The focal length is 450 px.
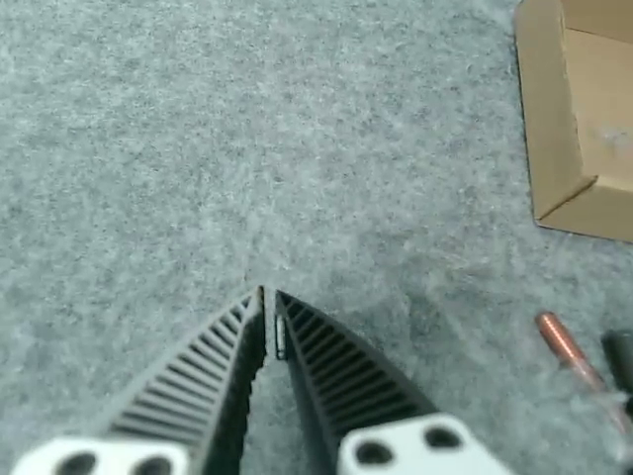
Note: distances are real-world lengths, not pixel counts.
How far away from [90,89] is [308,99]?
0.101 m

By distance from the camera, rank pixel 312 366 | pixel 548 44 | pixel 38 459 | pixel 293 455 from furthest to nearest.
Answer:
pixel 548 44 → pixel 293 455 → pixel 312 366 → pixel 38 459

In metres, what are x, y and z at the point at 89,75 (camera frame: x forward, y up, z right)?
(0.211, 0.077, -0.106)

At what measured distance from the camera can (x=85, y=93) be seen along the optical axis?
20.7 centimetres

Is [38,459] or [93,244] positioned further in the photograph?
[93,244]

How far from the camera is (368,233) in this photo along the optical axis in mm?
194

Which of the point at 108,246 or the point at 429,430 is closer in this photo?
the point at 429,430

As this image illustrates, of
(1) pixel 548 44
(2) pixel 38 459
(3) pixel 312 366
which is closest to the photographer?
(2) pixel 38 459

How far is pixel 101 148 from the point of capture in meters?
0.197

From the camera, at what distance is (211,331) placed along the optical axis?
109 millimetres

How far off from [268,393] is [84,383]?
0.066 m

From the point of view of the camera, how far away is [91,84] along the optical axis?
20.9cm

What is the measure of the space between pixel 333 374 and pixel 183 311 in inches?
3.75

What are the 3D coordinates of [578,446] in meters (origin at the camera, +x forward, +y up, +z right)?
(0.167, -0.077, 0.098)

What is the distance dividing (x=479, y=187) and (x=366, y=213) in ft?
0.188

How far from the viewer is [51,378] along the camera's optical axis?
16.0 cm

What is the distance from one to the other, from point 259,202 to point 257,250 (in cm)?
2.2

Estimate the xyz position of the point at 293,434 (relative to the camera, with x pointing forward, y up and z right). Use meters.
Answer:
(0.158, -0.068, -0.008)

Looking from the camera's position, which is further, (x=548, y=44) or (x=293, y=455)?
(x=548, y=44)

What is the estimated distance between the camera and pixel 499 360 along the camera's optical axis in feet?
0.585

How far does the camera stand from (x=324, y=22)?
239mm

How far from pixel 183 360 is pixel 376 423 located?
44 millimetres

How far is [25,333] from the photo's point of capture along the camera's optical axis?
0.165m
